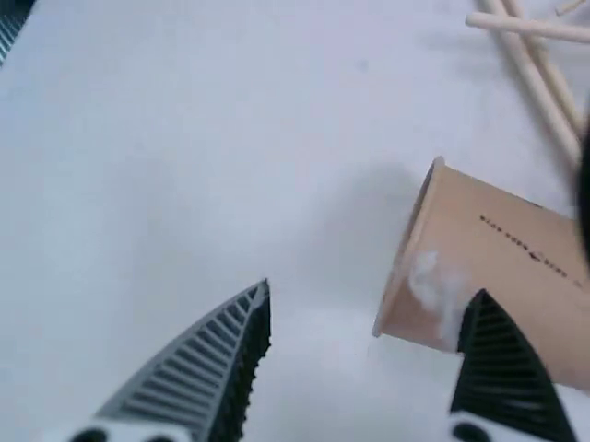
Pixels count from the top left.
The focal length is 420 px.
Prompt: Check: the end cup at (488, 250) nearer than 10 inches to camera? Write 1 for yes and 0 for no.
Response: 1

Prompt: Find the distance between the point at (365, 295) and the camera. I need it in inches.
Response: 8.5

Prompt: From where this photo was taken, how far away is the point at (555, 298) in inches?
Response: 5.1

